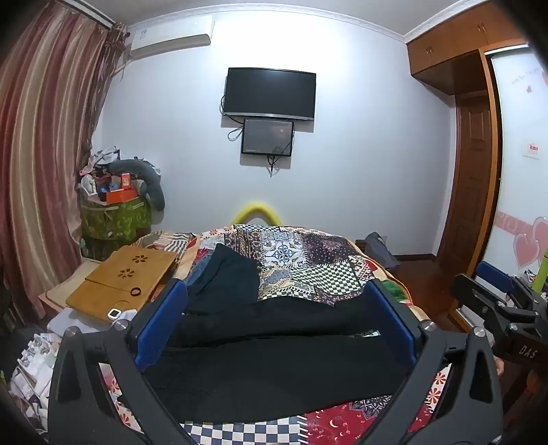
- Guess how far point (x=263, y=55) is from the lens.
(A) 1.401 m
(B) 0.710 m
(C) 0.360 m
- A
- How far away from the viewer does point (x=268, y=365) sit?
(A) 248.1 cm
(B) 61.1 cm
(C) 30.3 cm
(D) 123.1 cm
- C
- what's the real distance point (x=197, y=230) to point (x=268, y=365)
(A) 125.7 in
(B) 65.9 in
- B
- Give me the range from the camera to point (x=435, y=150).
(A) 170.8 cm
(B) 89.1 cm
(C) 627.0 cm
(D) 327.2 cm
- A
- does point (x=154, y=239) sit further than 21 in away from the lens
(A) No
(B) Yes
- B
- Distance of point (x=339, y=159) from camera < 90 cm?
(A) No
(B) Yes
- A
